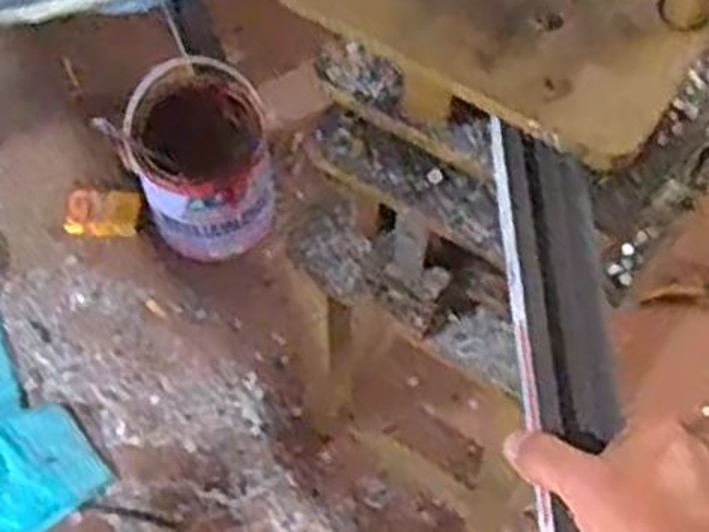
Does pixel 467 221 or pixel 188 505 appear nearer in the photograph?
pixel 467 221

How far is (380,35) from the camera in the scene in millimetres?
668

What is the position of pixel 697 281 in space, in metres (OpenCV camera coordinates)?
(0.446, 0.021, 1.431)

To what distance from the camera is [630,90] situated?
0.656 m

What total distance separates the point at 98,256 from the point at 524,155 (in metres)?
0.942

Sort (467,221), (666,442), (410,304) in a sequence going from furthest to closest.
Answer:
(410,304), (467,221), (666,442)

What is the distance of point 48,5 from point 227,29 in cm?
22.9

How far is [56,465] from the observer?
136.0cm

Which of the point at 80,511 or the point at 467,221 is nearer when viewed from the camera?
the point at 467,221

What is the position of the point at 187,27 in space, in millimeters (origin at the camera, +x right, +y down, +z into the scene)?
(-220, -313, 1483)

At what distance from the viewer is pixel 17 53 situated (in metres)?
1.712

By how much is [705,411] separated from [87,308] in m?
0.802

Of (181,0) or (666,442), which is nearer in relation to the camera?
(666,442)

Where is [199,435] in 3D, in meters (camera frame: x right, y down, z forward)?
(-0.190, 0.207, 1.378)

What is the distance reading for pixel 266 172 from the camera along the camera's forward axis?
1440 millimetres

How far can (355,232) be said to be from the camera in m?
0.994

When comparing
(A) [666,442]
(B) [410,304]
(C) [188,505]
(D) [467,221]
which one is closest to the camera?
(A) [666,442]

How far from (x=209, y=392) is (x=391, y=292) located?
0.510 metres

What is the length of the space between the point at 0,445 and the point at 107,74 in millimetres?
553

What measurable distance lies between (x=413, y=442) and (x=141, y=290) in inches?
16.49

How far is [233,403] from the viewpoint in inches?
55.18

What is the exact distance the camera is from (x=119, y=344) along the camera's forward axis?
4.747 ft

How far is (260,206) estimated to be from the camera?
144.3cm
